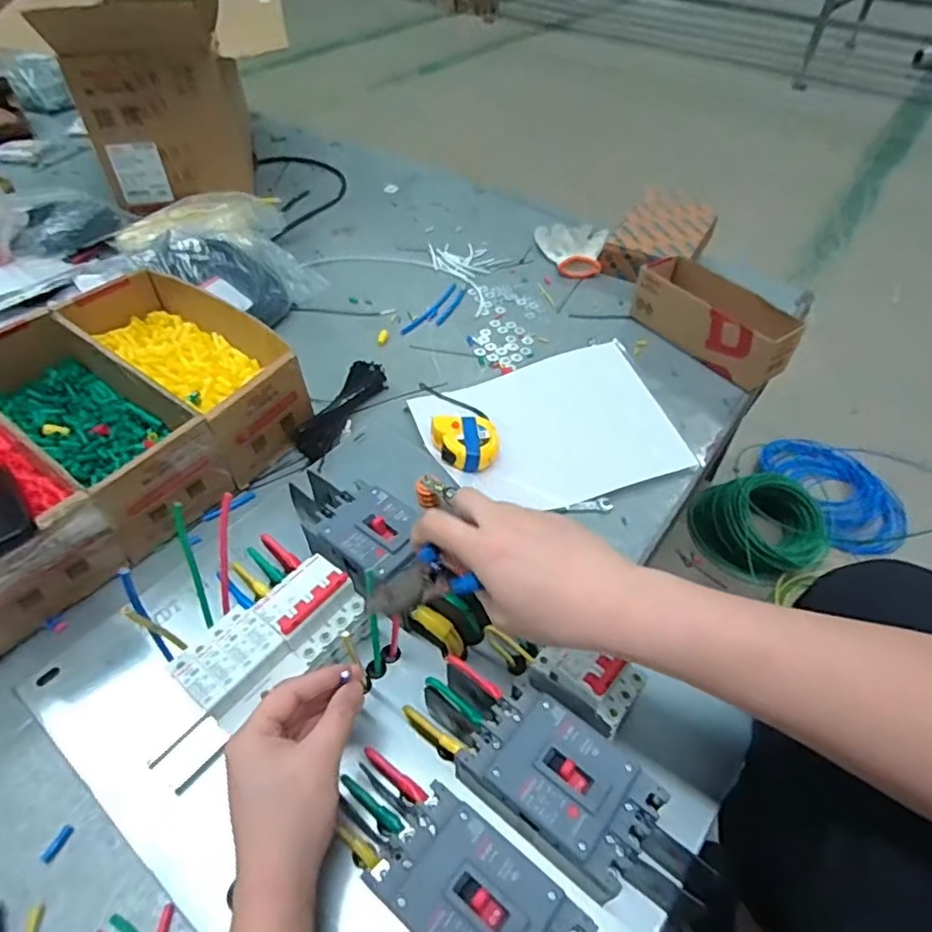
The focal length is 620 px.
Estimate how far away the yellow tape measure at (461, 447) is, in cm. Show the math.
Endpoints: (431, 440), (499, 440)
Real span: about 7.7 cm
Span in the image = 499 - 431 = 68 px
Distance = focal length * real span / span in the image = 620 * 7.7 / 68 = 70.2 cm
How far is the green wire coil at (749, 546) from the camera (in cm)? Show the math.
Endpoints: (688, 526), (826, 526)
Real span: about 25.7 cm
Span in the image = 826 - 688 = 138 px
Distance = focal length * real span / span in the image = 620 * 25.7 / 138 = 115.5 cm
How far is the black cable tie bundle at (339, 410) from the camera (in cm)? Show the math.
Endpoints: (380, 365), (300, 453)
Real span: about 14.8 cm
Span in the image = sqrt((380 - 300)^2 + (453 - 365)^2) = 119 px
Distance = focal length * real span / span in the image = 620 * 14.8 / 119 = 77.1 cm
